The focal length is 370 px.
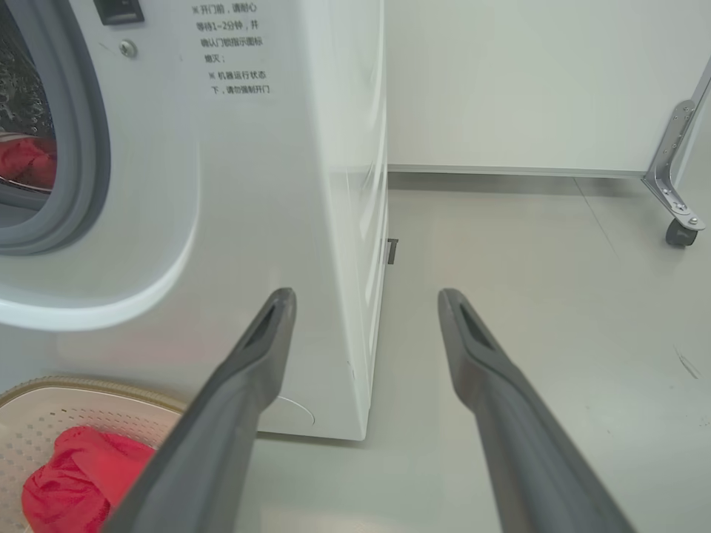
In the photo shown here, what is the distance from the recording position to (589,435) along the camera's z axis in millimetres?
434

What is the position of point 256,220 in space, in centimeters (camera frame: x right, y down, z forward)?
(-5.8, -2.7, 21.4)

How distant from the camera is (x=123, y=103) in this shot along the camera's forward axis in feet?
0.626

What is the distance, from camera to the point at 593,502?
0.052m

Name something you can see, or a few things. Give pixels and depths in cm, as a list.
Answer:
- caster (679, 233): 66.6 cm
- white panel (546, 81): 66.4 cm

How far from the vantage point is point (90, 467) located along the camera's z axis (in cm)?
35.5

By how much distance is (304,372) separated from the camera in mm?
324

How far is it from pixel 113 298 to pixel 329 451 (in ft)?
0.952

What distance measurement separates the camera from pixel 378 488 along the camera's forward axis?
0.402 metres

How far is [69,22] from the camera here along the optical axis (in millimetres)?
166

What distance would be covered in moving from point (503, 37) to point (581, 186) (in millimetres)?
414

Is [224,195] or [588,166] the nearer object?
[224,195]

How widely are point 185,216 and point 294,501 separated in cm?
33.4

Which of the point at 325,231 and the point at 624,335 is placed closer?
the point at 325,231

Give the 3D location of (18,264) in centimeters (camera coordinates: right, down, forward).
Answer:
(-28.6, -0.2, 29.6)

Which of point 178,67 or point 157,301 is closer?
point 178,67

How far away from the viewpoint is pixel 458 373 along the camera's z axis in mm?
84

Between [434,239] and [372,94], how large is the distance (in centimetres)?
40.6
